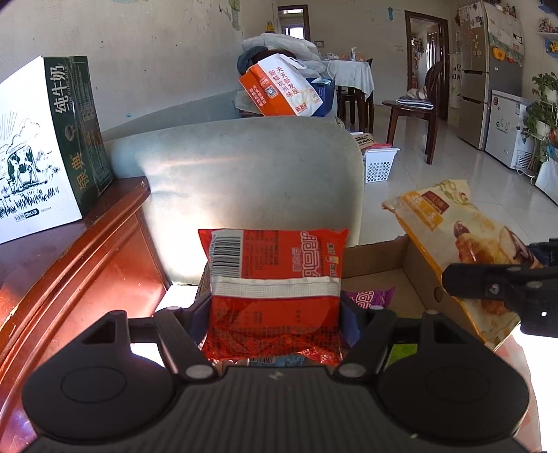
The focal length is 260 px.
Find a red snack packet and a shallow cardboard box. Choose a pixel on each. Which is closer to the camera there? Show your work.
Red snack packet: at (276, 283), depth ~ 13.0 cm
Shallow cardboard box: at (396, 263), depth ~ 35.6 cm
Comparison: 13.0 < 35.6
Closer: red snack packet
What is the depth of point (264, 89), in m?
1.055
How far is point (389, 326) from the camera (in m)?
0.082
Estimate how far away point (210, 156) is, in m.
0.298
